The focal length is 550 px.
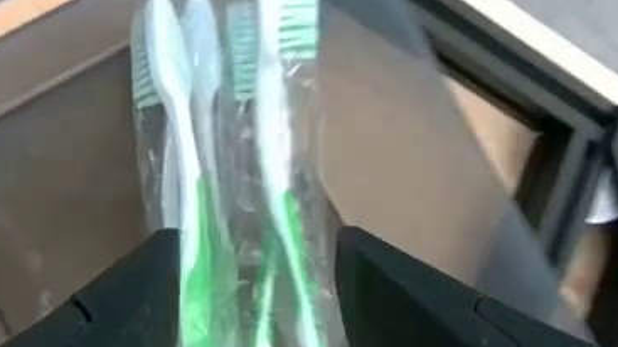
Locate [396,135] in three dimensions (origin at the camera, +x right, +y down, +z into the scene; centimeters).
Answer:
(3.3, -1.5, 22.2)

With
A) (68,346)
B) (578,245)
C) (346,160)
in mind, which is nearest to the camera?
(68,346)

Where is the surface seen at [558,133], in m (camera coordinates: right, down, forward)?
(0.099, -0.016, 0.241)

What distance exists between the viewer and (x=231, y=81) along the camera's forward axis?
5.95 inches

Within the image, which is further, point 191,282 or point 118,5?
point 118,5

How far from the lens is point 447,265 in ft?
0.754

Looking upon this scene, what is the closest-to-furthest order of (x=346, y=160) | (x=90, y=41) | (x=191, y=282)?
(x=191, y=282), (x=90, y=41), (x=346, y=160)

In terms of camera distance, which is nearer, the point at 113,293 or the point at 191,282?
the point at 113,293

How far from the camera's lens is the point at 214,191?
15.4cm

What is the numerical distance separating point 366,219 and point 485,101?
75 mm

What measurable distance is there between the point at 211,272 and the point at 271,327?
0.024 metres

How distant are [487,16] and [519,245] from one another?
0.091 m

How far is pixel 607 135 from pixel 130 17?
0.192m

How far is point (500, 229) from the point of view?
0.785 ft

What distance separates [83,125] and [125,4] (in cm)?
4.6

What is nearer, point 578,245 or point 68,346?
point 68,346

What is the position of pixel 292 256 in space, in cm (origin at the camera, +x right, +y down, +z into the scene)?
(-0.5, 2.3, 15.6)

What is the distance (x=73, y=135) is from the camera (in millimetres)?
177

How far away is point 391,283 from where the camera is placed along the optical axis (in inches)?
3.32

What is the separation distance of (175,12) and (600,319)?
21.2 cm

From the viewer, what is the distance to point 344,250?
0.104 meters

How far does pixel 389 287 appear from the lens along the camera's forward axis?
3.34 inches

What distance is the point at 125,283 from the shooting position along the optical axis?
0.250ft
